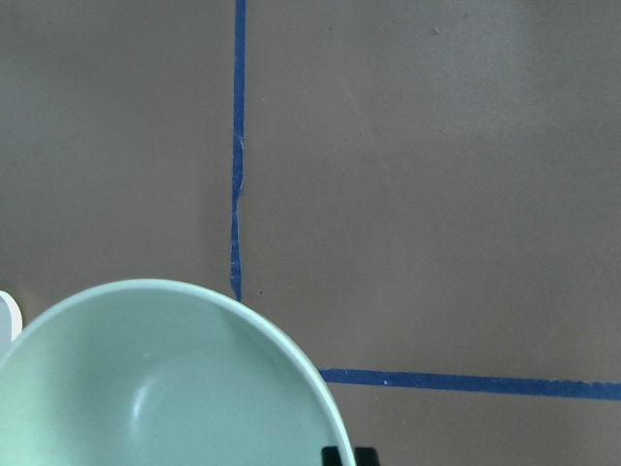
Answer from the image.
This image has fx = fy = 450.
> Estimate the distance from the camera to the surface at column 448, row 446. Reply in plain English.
11.2 inches from the camera.
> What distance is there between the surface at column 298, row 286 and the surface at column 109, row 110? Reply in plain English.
Close to 9.6 inches.
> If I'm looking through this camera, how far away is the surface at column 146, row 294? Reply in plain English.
Approximately 7.0 inches.
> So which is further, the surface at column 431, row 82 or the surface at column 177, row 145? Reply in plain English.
The surface at column 177, row 145 is the farther one.
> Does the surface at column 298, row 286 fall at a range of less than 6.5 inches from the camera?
No
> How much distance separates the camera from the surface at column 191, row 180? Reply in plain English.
14.5 inches from the camera.
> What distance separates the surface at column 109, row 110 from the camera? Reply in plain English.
The camera is 16.0 inches from the surface at column 109, row 110.
